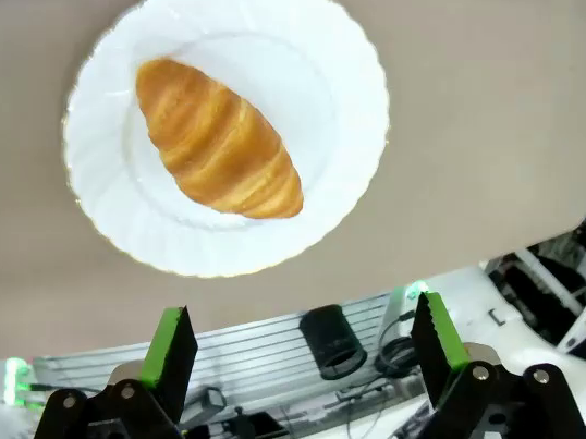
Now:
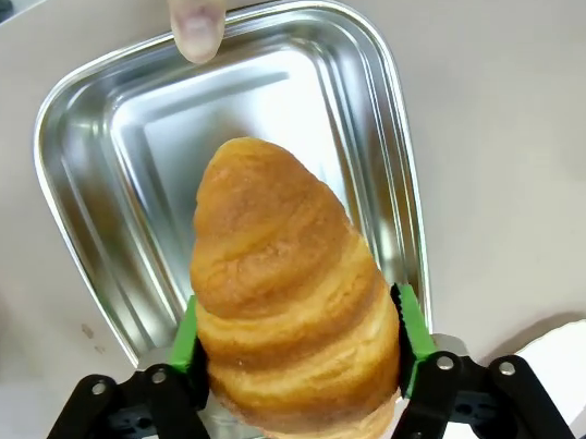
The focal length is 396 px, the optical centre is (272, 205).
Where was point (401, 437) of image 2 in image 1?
on the gripper
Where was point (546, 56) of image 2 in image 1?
out of view
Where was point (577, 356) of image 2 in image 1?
[324, 69]
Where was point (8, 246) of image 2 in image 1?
out of view
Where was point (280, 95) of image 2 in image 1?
out of view
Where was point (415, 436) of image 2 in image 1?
on the gripper
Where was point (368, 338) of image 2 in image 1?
moved
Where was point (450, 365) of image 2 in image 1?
on the gripper
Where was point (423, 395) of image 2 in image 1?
on the gripper
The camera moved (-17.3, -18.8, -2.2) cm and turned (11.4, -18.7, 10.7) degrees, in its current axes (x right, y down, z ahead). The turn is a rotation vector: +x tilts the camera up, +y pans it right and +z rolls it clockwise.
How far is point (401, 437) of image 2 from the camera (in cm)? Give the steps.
Same point in image 1: it moves with the camera, so can't triangulate
Depth ≈ 7.1 cm
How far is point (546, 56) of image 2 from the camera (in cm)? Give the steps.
Same point in image 1: out of view, so can't triangulate
Depth ≈ 17.8 cm
